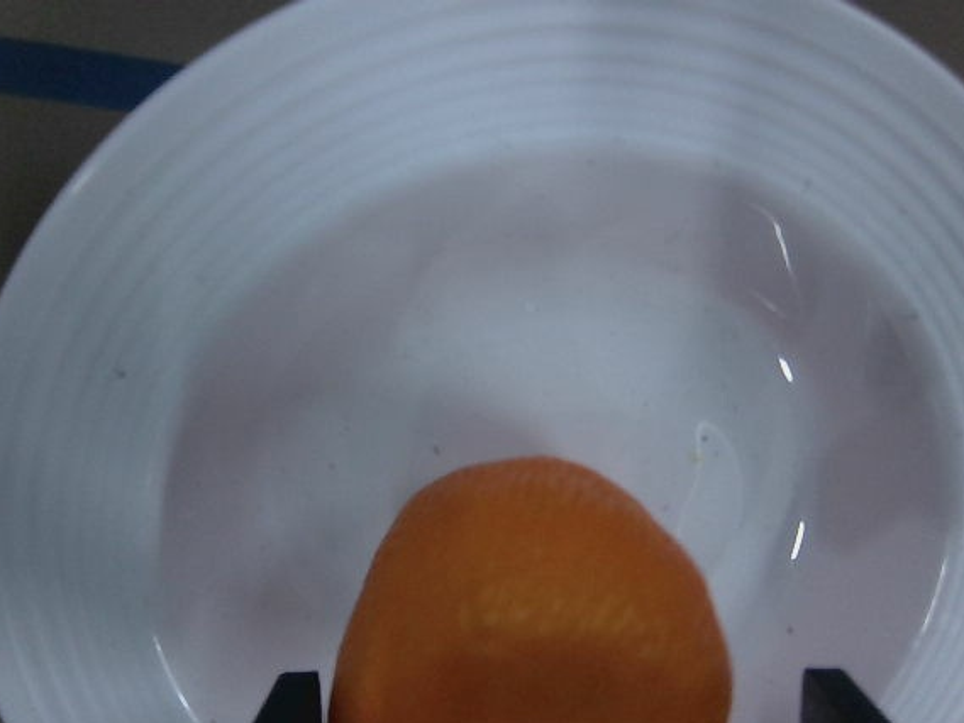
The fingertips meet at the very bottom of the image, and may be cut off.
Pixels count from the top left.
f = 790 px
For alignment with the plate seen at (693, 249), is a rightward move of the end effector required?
Yes.

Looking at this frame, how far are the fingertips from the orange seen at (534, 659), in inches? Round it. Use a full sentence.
Right now, the orange seen at (534, 659) is 2 inches from the gripper tips.

